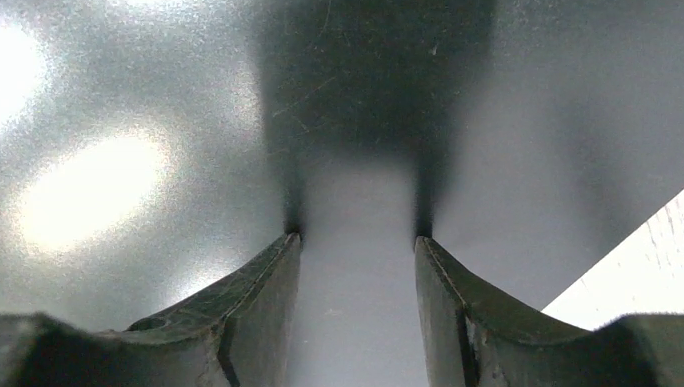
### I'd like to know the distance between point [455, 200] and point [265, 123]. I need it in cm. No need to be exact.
6 cm

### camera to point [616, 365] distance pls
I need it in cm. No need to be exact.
4 cm

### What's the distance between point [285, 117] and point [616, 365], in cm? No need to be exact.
10 cm

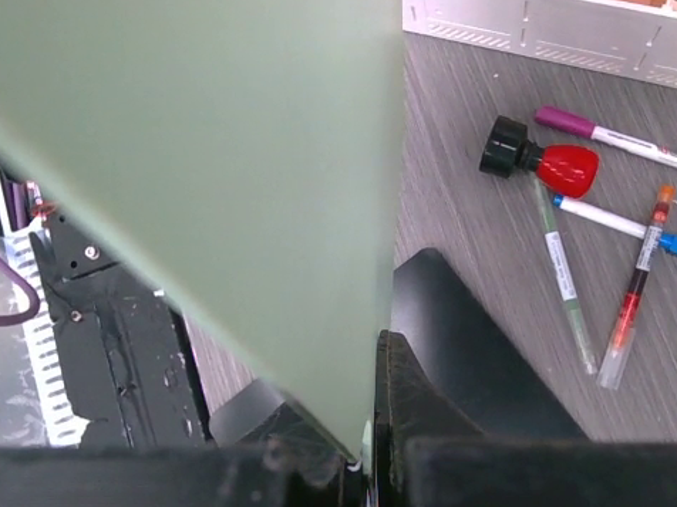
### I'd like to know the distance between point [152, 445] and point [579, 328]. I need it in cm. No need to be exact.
33 cm

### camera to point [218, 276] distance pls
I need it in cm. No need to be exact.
7 cm

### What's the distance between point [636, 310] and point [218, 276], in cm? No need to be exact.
40 cm

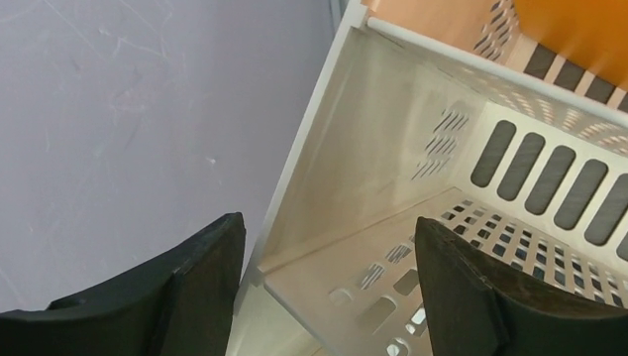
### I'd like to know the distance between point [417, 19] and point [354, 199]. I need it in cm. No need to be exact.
8 cm

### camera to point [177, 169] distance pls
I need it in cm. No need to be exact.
27 cm

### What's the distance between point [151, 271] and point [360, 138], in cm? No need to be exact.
9 cm

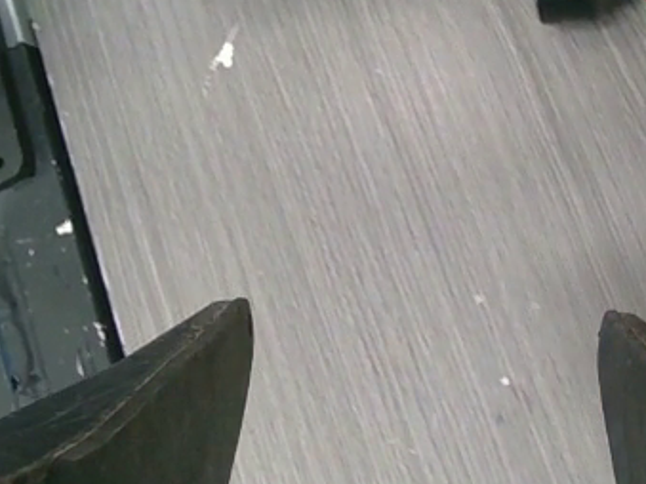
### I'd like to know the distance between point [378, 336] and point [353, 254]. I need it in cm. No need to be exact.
4 cm

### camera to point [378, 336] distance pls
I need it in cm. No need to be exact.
35 cm

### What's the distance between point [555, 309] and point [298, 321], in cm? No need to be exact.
11 cm

